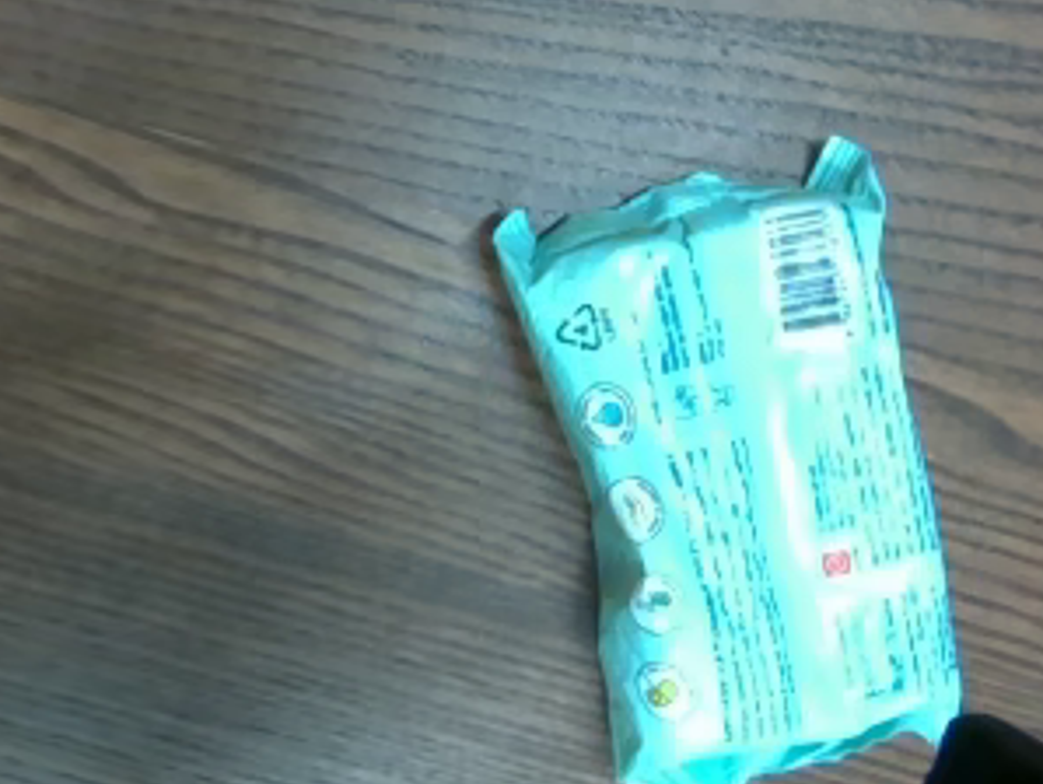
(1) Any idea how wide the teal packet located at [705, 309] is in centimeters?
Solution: 6.6 centimetres
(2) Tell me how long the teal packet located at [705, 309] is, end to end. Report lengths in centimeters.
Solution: 12.1 centimetres
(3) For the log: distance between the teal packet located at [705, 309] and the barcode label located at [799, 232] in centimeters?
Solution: 2.4 centimetres
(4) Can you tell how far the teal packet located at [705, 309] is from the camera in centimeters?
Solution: 22.3 centimetres
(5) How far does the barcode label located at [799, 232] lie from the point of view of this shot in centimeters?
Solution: 22.4 centimetres
